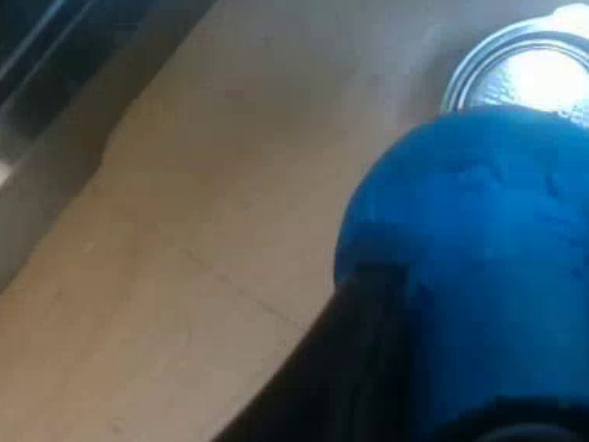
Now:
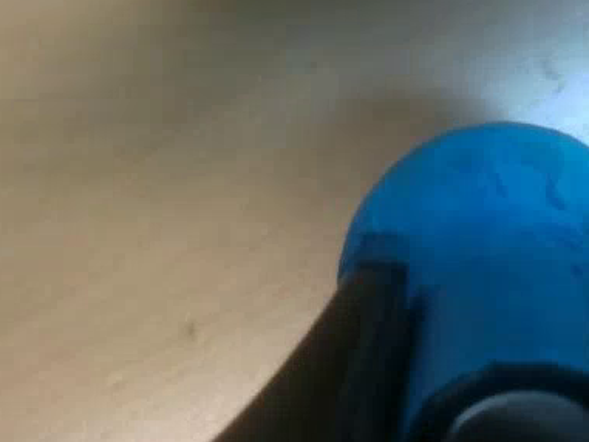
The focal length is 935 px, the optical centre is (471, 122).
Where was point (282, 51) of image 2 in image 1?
out of view
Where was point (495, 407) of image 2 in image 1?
moved
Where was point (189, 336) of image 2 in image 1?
out of view
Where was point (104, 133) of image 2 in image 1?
out of view
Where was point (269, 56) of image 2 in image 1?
out of view
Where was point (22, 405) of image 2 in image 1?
out of view
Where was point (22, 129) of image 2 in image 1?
out of view
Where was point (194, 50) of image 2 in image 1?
out of view
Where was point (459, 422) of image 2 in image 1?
moved
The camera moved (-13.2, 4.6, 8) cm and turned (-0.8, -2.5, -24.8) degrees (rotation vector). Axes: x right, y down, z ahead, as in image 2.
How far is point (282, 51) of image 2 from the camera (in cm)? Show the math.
Same point in image 1: out of view, so can't triangulate
Depth by eye ~ 19.4 cm
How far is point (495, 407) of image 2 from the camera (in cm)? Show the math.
Same point in image 1: it moved, so can't triangulate
Depth by eye ~ 8.1 cm
